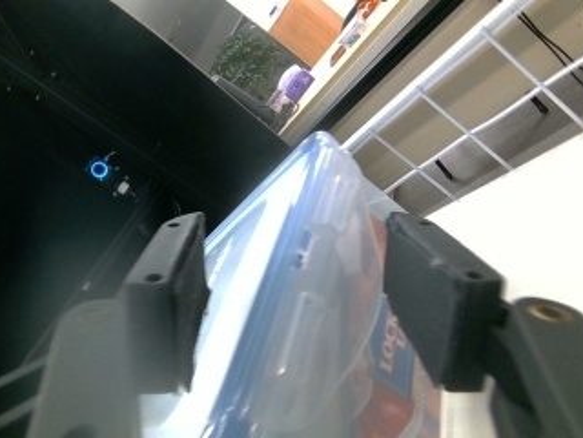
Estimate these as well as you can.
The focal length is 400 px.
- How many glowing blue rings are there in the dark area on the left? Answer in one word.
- One
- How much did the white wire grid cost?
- The photo doesn't show what the wire grid cost, so I can't tell.
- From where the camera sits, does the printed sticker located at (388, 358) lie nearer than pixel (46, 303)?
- Yes
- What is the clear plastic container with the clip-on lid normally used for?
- storing food
